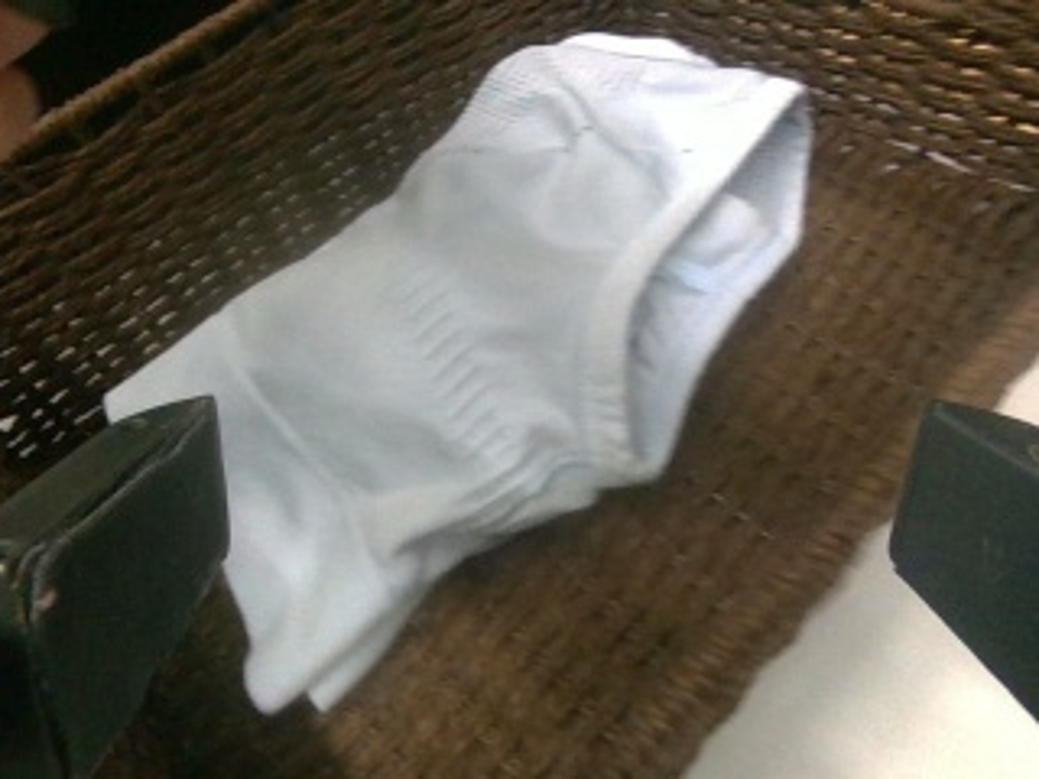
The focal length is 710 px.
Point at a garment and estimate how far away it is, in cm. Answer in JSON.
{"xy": [498, 355], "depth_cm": 22.0}
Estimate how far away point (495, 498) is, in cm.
21.5
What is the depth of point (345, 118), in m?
0.303
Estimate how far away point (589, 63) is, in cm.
29.6
